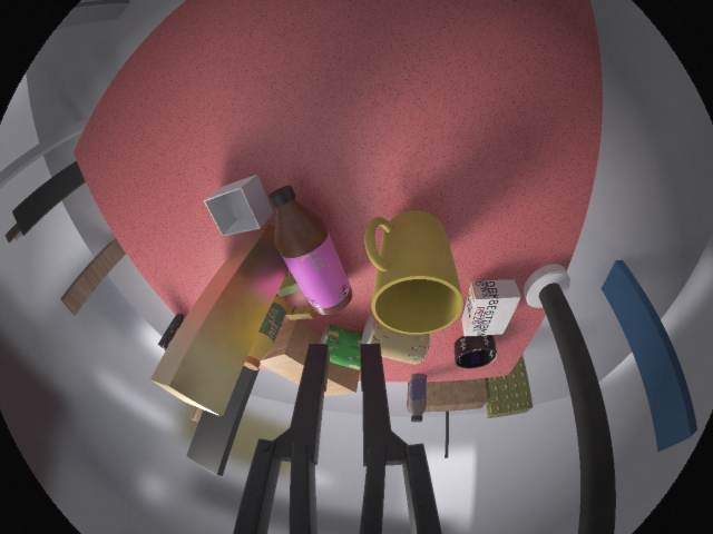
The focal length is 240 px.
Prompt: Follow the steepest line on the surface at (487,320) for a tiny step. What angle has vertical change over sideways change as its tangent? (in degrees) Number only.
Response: 0

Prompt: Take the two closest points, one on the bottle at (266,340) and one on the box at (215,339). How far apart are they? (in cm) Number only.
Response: 5.1

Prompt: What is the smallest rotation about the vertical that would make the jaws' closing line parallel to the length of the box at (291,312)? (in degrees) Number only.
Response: 17

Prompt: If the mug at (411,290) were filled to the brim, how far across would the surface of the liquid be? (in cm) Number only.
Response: 8.4

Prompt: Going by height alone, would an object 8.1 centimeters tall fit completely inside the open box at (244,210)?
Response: nope

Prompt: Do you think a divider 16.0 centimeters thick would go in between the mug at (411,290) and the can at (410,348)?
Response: nope

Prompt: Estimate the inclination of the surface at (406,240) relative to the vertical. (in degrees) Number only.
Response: 1

